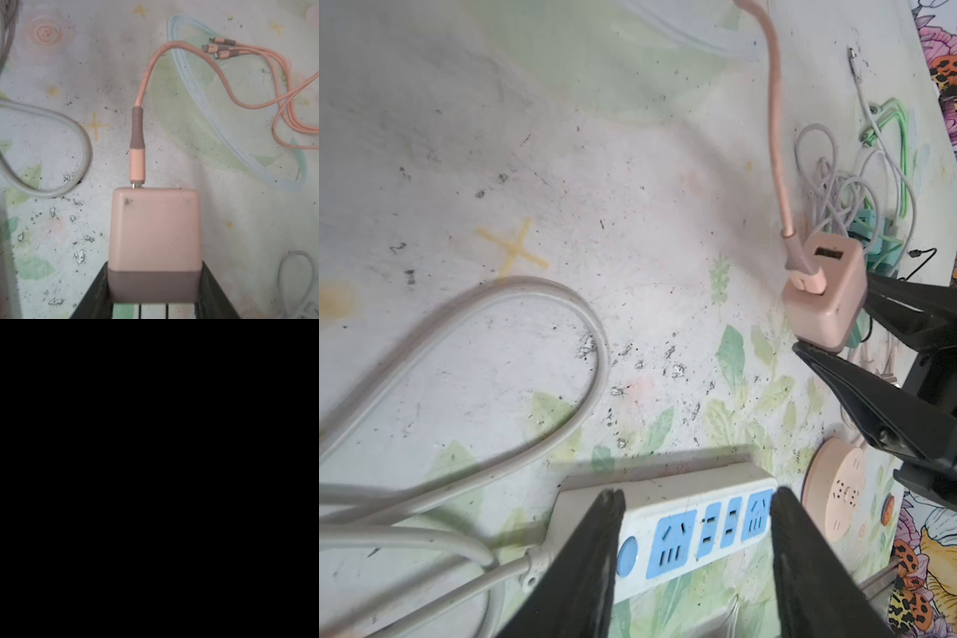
- The spot at pixel (634, 341) or the spot at pixel (420, 89): which one is farther away from the camera?
- the spot at pixel (634, 341)
- The spot at pixel (632, 483): less than 600 mm from camera? Yes or no?
- yes
- What's the range from the camera to the strip at (698, 530)? Report lengths in millimetres.
- 236 mm
- How far is the strip at (698, 530) from the spot at pixel (420, 89)? Report lengths in millimetres.
- 259 mm
- How far off is the spot at pixel (344, 68) from whoever took this picture? Report lengths in millimetres.
- 138 mm
- Quick one: depth of the spot at pixel (526, 329)? Report lengths in millimetres.
- 185 mm
- The spot at pixel (681, 248) is how far from the camera? Report lengths in millimetres.
- 231 mm
- Tell me how far into the scene the spot at pixel (332, 384) sits, measured from the camera. Report lengths in millimetres.
- 151 mm
